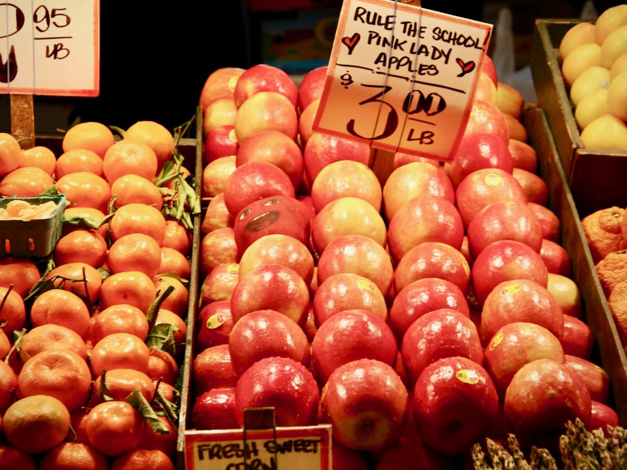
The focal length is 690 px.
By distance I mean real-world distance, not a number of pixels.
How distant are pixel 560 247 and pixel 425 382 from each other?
0.93 metres

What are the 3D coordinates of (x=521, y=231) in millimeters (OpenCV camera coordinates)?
(636, -10, 2113)

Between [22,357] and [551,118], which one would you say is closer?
[22,357]

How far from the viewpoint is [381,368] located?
5.24ft

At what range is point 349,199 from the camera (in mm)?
2192

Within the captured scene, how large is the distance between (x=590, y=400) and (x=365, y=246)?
72cm

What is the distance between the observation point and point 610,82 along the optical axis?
2.72 m

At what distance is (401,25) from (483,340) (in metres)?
0.97

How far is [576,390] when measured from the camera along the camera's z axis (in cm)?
161

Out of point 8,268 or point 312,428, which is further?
point 8,268

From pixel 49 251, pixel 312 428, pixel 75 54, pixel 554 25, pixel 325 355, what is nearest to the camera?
pixel 312 428

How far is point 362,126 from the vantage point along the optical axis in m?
2.23

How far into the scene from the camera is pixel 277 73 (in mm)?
2857

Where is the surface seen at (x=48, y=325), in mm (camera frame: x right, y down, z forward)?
(-700, 238, 1804)

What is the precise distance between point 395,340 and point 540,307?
41 centimetres

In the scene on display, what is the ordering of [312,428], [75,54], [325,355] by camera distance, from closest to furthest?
1. [312,428]
2. [325,355]
3. [75,54]

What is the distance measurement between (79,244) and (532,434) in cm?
139

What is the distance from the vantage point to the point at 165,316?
204 centimetres

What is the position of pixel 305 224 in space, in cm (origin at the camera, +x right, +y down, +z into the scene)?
(-2, -3, 221)

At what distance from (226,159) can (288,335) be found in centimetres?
113

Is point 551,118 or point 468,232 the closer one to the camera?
point 468,232

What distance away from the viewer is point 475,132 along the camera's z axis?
8.36 ft

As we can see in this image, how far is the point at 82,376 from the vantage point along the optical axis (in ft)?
5.51
